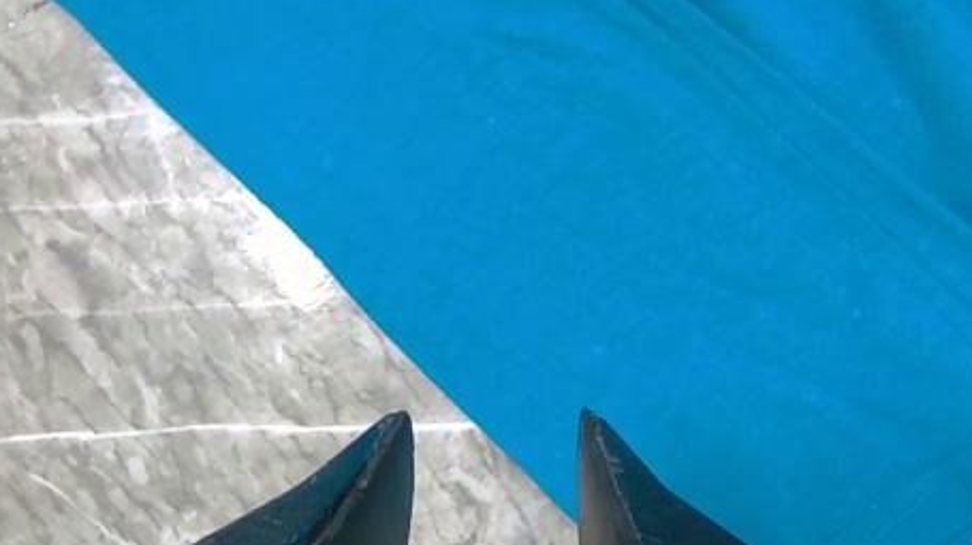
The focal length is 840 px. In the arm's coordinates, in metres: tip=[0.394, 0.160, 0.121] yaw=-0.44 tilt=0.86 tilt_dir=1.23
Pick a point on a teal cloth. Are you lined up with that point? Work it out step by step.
Teal cloth: at (686, 133)
Going straight down, the gripper lands at: (546, 388)
Gap right in the picture: about 0.041 m
Gap up in the picture: about 0.076 m
Picture right, in the arm's axes = (cos(yaw), sin(yaw)) = (cos(-0.44), sin(-0.44)) = (0.905, -0.426)
Picture up, in the arm's axes = (-sin(yaw), cos(yaw)) = (0.426, 0.905)
Move = gap right * picture right + gap up * picture up = 0.041 * (0.905, -0.426) + 0.076 * (0.426, 0.905) = (0.069, 0.051) m
New position = tip + move = (0.394, 0.160) + (0.069, 0.051) = (0.463, 0.211) m
Length of the move = sqrt(0.069^2 + 0.051^2) = 0.086 m
Lined up (within 0.02 m)? 0.086 >= 0.02, so no
